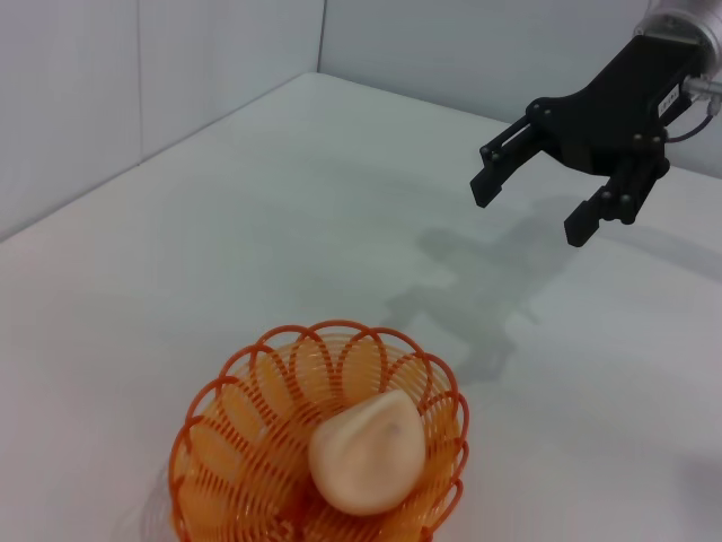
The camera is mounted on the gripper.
Would you say point (563, 72) lies more than 680 mm from where the camera is?
(1) No
(2) Yes
(2)
which of point (137, 495) and point (442, 209) does the camera see from farther away
(1) point (442, 209)
(2) point (137, 495)
(1)
Compute the depth of point (276, 466) in camera coordinates.
(1) 380 mm
(2) 228 mm
(3) 137 mm
(4) 82 mm
(1)
Quick one: point (695, 459) or point (614, 349), which is farther out from the camera?
(1) point (695, 459)
(2) point (614, 349)
(2)
